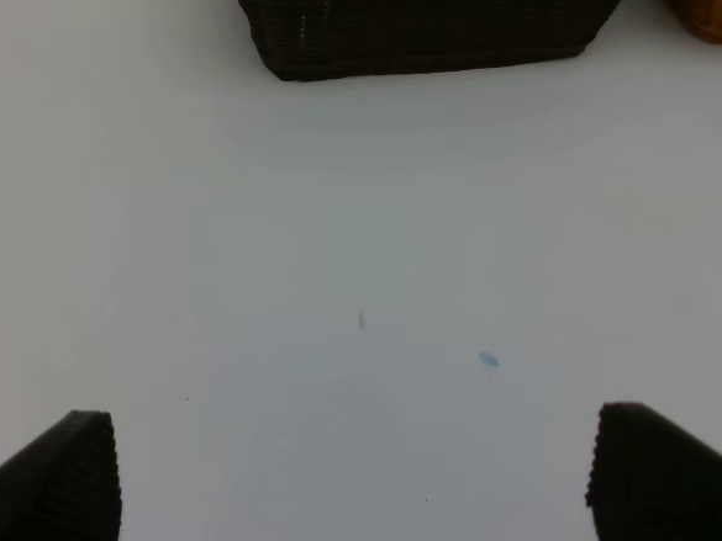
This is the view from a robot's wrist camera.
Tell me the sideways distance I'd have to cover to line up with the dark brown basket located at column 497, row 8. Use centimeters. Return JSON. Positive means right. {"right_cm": 10.6}
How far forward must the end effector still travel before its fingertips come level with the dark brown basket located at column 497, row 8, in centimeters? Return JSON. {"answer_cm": 40.9}
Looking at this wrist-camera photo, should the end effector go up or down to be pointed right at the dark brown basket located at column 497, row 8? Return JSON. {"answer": "up"}
